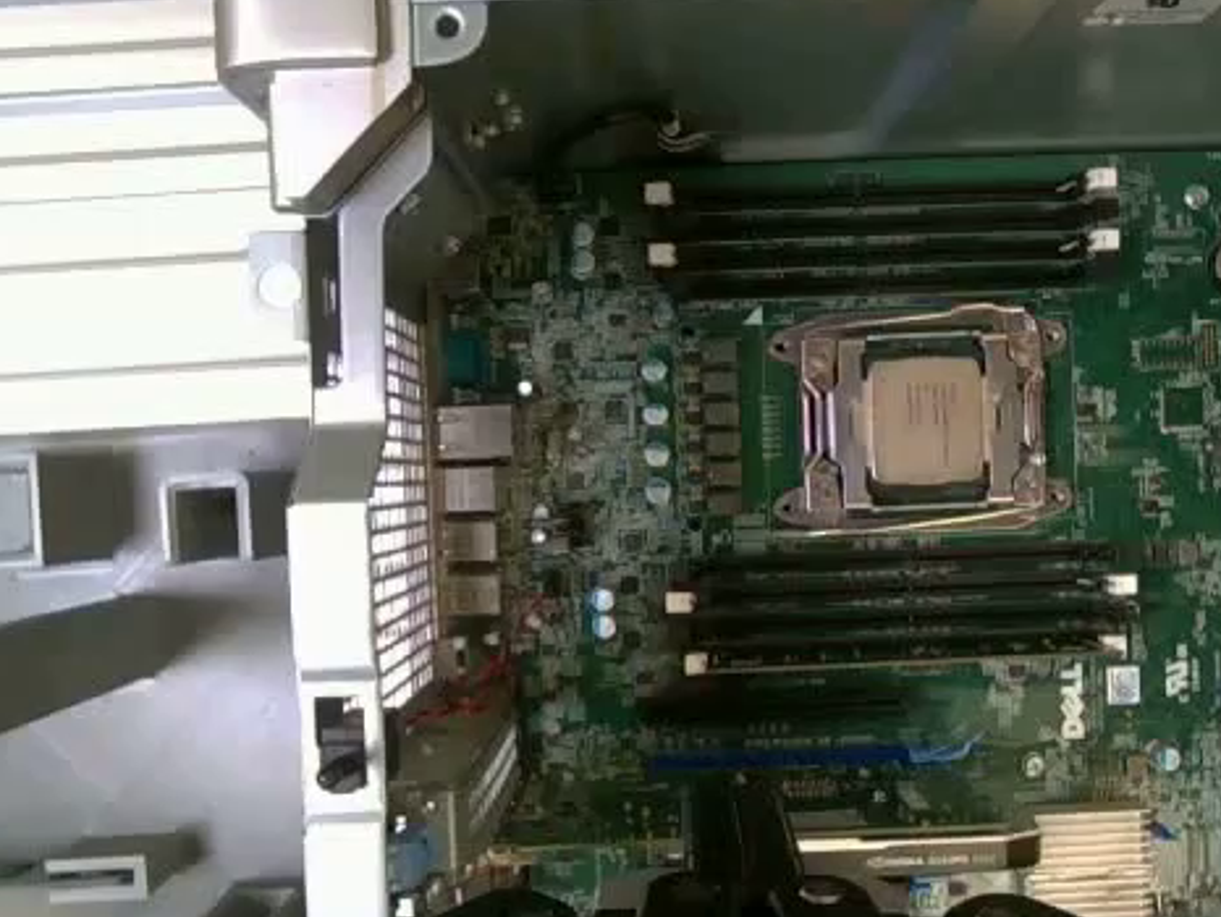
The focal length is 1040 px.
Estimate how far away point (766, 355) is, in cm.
35.6
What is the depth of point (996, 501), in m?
0.35
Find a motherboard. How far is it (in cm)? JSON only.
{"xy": [886, 486], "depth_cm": 35.0}
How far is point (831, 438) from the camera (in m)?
0.35
